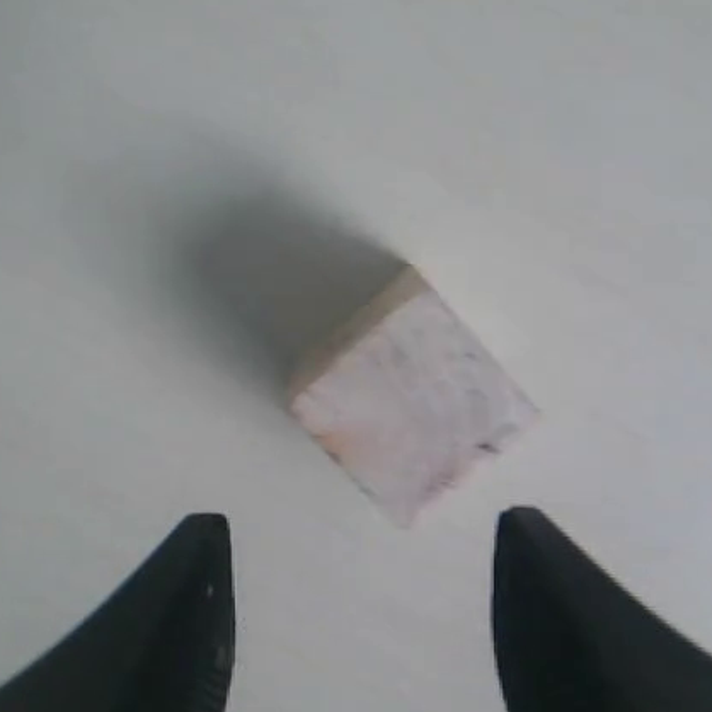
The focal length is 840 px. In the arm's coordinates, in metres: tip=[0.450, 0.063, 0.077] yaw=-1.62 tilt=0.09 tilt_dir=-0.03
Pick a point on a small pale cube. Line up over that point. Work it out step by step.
Small pale cube: at (402, 397)
Spot straight below the gripper: (357, 433)
Error right in the image ≈ 0.009 m
Error up in the image ≈ 0.007 m
Image right, in the arm's axes = (cos(yaw), sin(yaw)) = (cos(-1.62), sin(-1.62)) = (-0.049, -0.999)
Image up, in the arm's axes = (-sin(yaw), cos(yaw)) = (0.999, -0.049)
Move = error right · image right + error up · image up = 0.009 · (-0.049, -0.999) + 0.007 · (0.999, -0.049) = (0.007, -0.009) m
New position = tip + move = (0.450, 0.063) + (0.007, -0.009) = (0.457, 0.054) m
Distance to move = √(0.007² + (-0.009)²) = 0.011 m
Lined up already (within 0.02 m)? 0.011 < 0.02, so yes
